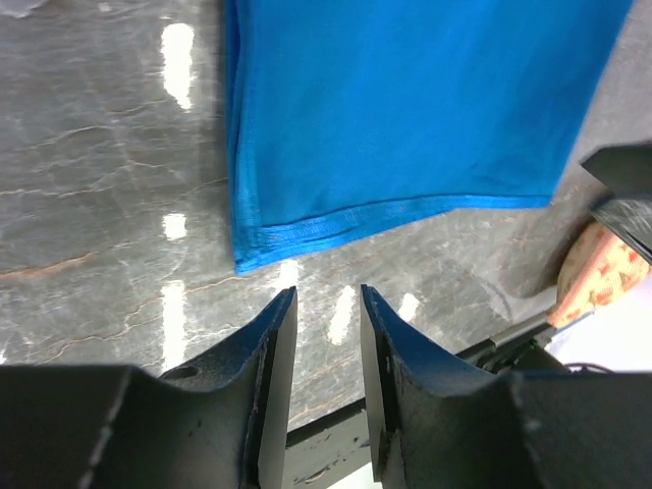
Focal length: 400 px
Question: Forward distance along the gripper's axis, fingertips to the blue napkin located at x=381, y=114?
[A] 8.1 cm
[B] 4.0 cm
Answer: [A]

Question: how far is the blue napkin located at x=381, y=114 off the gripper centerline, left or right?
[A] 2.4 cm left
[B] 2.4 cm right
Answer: [B]

